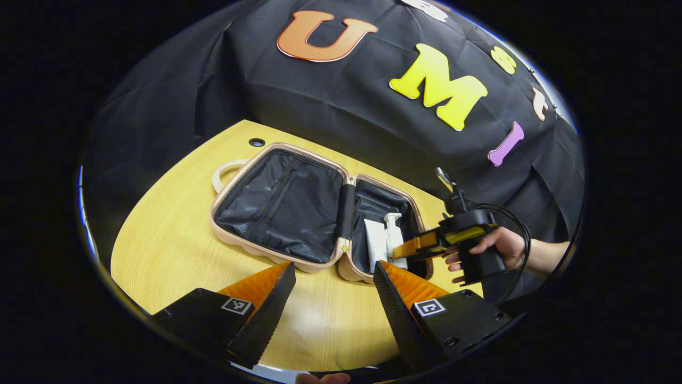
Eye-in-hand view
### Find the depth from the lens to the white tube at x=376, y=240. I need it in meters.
around 0.39m

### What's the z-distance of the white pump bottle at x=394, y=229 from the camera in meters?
around 0.43m

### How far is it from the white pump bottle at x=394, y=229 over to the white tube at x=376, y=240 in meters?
around 0.07m

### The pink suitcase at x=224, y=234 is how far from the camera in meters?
around 0.20m

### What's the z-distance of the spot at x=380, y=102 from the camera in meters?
around 0.47m

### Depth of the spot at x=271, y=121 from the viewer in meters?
around 0.53m

